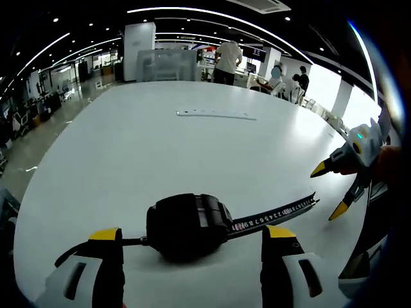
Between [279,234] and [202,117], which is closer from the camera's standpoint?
[279,234]

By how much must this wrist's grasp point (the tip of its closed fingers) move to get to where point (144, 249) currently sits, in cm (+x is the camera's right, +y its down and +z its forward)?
(-7.2, 5.3, 2.5)

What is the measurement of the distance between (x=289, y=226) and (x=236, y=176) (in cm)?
14.3

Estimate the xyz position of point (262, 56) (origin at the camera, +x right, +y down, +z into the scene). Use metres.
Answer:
(1.856, -3.049, 2.723)

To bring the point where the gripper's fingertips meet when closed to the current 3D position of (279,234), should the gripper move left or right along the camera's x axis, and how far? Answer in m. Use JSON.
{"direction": "right", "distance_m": 0.054}

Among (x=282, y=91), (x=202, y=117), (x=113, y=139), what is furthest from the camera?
(x=282, y=91)

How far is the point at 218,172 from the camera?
0.252 metres

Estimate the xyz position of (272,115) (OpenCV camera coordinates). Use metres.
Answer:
(0.361, -0.229, 0.561)

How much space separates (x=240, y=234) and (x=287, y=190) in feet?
0.497

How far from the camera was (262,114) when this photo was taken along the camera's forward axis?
0.538 m

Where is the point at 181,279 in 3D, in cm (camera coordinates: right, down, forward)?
(-2.0, 14.1, 11.9)

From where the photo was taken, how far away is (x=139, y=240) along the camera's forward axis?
0.480 feet

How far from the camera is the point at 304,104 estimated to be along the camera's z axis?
3.492m

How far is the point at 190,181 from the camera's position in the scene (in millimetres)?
231

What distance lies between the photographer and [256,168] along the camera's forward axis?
10.78 inches

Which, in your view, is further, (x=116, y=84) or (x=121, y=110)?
(x=116, y=84)

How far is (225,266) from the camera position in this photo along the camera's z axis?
0.443 feet

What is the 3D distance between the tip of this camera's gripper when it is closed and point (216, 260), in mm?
75

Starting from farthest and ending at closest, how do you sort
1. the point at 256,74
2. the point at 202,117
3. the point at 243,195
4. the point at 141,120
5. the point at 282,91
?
the point at 256,74, the point at 282,91, the point at 202,117, the point at 141,120, the point at 243,195

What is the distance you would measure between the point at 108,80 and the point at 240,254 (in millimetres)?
6400

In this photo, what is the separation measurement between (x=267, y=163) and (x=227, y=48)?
291.2 centimetres

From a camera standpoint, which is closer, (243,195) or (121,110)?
(243,195)

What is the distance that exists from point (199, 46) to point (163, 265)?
22.931ft

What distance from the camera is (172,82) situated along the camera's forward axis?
78.6 centimetres

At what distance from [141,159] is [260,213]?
23.7 centimetres

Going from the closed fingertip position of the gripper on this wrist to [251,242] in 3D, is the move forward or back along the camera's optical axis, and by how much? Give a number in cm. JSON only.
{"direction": "forward", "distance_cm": 4.6}

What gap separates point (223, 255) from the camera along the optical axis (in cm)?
14.6
